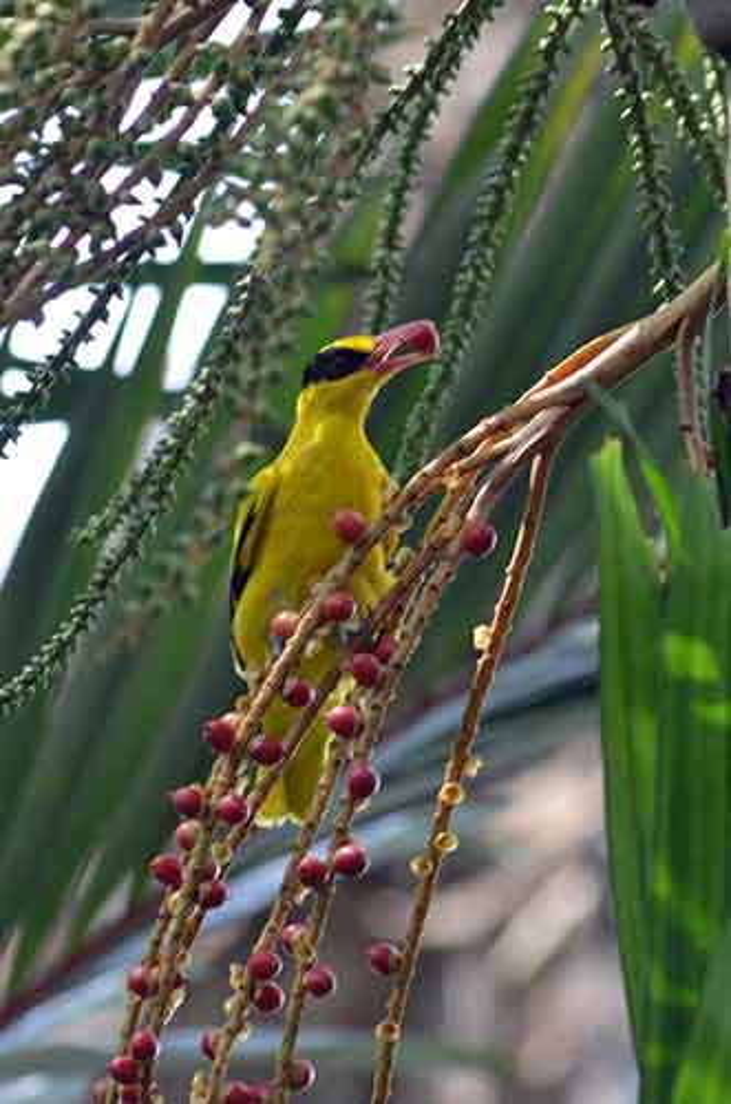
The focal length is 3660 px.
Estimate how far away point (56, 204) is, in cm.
99.3
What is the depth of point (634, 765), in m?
0.973
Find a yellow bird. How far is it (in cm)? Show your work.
Position in the image: (310, 533)
Endpoints: (261, 820), (358, 338)
Span in the image = √((358 - 261)² + (820 - 338)²) = 492 px
Actual span ≈ 20.5 cm
Depth = focal length × actual span / span in the image = 3660 × 20.5 / 492 = 152.5 cm
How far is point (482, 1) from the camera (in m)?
1.063
